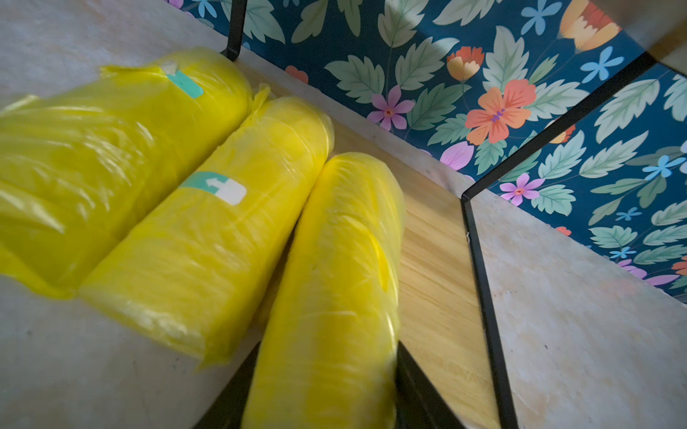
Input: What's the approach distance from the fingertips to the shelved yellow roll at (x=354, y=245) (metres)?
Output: 0.018 metres.
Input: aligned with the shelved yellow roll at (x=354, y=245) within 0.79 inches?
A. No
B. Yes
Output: A. No
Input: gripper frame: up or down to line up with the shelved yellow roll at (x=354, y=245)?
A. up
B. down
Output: A. up
